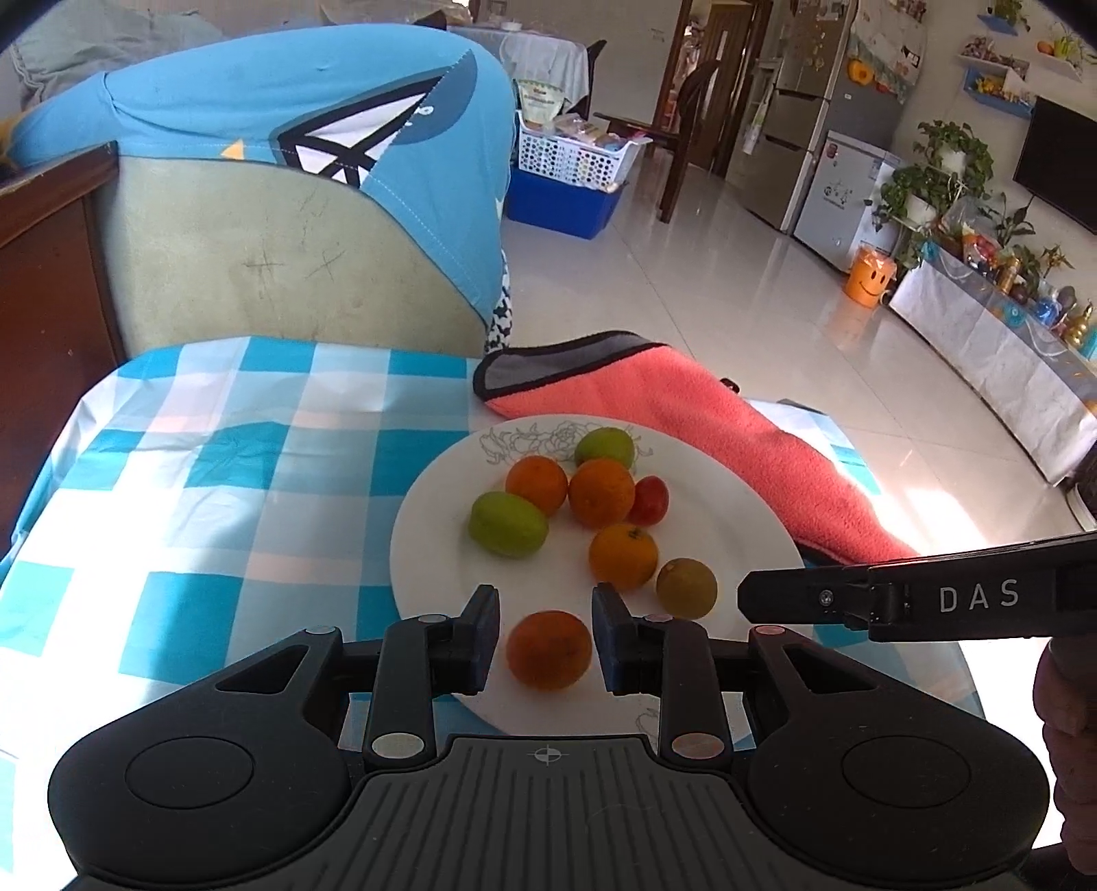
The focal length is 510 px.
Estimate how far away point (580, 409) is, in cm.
32.4
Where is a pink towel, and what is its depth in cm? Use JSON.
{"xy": [618, 375], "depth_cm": 33.7}
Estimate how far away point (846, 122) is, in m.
2.01
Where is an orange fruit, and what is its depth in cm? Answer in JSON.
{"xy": [603, 490], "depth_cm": 24.2}
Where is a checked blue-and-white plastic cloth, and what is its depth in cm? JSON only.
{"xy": [211, 508], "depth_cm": 22.6}
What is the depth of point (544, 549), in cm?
24.4
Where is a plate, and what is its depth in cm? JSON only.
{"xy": [718, 521], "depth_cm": 27.2}
